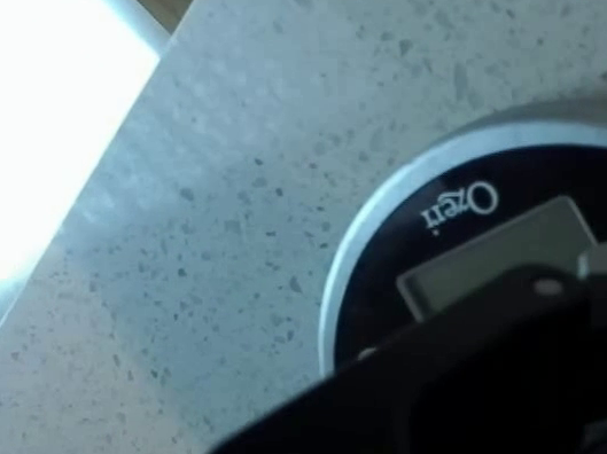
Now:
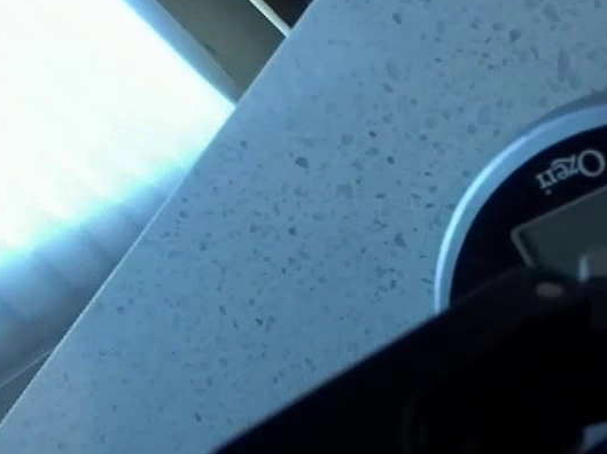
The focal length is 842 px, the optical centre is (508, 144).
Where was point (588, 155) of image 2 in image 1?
[478, 188]
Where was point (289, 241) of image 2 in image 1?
[180, 283]
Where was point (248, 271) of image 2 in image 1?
[140, 316]
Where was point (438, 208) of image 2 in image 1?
[332, 248]
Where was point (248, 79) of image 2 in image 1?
hidden
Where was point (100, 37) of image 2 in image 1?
[100, 64]
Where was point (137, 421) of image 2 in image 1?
out of view
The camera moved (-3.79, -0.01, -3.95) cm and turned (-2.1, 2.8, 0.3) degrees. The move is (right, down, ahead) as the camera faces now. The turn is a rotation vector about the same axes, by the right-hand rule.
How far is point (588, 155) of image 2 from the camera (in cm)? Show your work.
In image 1: (478, 188)
Lens distortion: small
Without the rotation = (478, 188) rotated by (2.1, -2.8, -0.3) degrees = (437, 157)
Shift in x = 437 − 588 = -151 px
Pixels from centre = 437 − 508 = -71 px
Depth = (focal length × move right − pixels from centre × move ahead) / shift = (842 × (-3.79) − (-71) × (-3.95)) / (-151) = (-3191.18 − 280.45) / (-151) = -3471.63 / (-151) = 23.0 cm
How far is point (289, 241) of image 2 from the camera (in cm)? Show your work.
In image 1: (180, 283)
Lens distortion: small
Without the rotation = (180, 283) rotated by (2.1, -2.8, -0.3) degrees = (134, 256)
Shift in x = 134 − 289 = -155 px
Pixels from centre = 134 − 508 = -374 px
Depth = (focal length × move right − pixels from centre × move ahead) / shift = (842 × (-3.79) − (-374) × (-3.95)) / (-155) = (-3191.18 − 1477.3) / (-155) = -4668.48 / (-155) = 30.1 cm
